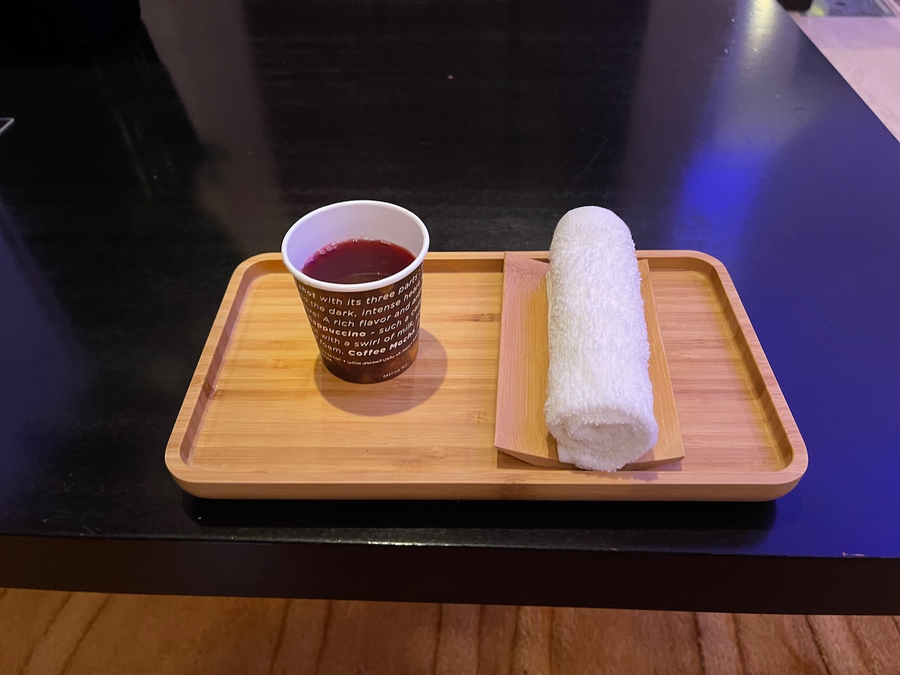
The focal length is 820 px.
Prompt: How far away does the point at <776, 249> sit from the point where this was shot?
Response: About 20.0 inches from the camera.

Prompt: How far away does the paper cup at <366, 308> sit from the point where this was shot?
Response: About 14.9 inches from the camera.

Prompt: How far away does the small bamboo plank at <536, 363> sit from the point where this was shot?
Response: About 16.0 inches from the camera.

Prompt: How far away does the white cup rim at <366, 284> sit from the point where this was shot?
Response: About 14.5 inches from the camera.

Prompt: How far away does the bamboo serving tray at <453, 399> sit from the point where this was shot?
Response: About 15.9 inches from the camera.

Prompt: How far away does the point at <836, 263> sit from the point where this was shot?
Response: About 19.5 inches from the camera.

